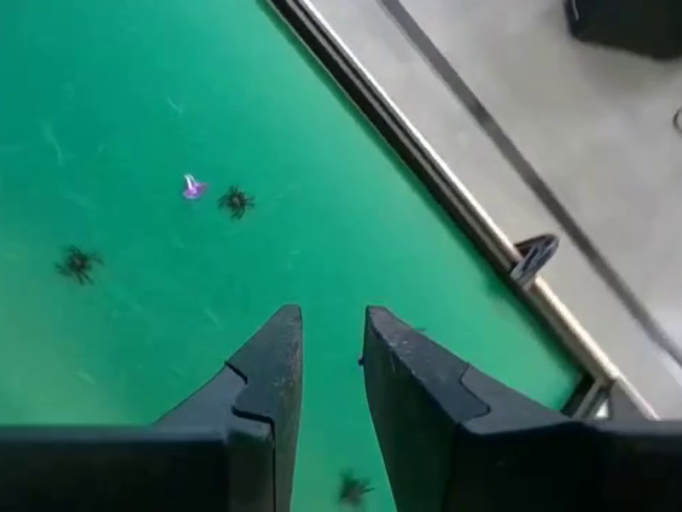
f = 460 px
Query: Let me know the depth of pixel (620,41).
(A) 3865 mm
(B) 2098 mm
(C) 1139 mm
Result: (B) 2098 mm
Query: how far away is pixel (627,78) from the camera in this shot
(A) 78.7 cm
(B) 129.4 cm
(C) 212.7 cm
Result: (C) 212.7 cm
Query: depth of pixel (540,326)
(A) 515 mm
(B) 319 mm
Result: (A) 515 mm
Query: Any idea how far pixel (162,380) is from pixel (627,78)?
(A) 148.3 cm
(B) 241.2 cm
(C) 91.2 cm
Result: (B) 241.2 cm
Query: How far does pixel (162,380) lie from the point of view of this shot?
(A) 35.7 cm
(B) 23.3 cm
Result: (A) 35.7 cm
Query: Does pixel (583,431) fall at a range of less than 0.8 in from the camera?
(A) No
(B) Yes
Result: (A) No
